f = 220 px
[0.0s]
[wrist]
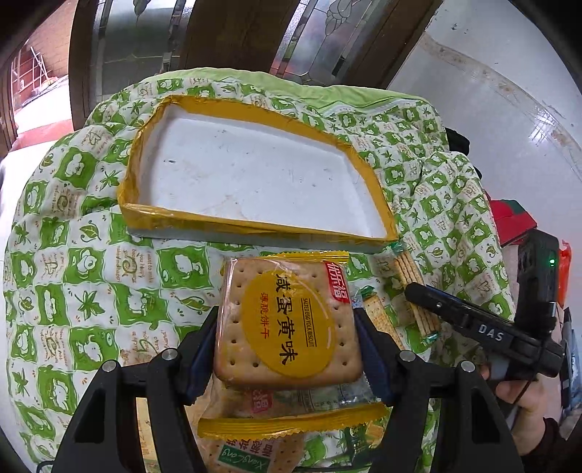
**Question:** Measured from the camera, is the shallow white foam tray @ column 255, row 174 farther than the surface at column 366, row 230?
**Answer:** no

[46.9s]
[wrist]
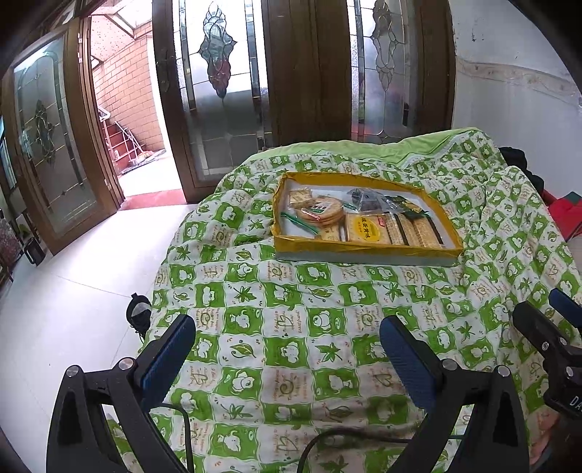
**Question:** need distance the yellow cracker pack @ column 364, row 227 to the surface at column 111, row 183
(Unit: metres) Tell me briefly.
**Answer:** The distance is about 2.026m.

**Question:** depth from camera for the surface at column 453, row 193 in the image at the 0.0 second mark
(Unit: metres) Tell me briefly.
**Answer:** I'd estimate 0.333m.

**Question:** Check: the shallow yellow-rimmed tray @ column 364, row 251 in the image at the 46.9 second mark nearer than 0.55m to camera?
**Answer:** yes

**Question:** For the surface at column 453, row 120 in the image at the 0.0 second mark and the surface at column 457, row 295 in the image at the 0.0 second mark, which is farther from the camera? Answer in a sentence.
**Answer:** The farther one is the surface at column 453, row 120 in the image at the 0.0 second mark.

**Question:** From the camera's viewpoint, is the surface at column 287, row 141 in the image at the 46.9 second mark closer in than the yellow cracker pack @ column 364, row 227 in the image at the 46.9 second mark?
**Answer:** no

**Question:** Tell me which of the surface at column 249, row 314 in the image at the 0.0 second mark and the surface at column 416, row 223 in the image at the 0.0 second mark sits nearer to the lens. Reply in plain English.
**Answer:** the surface at column 249, row 314 in the image at the 0.0 second mark

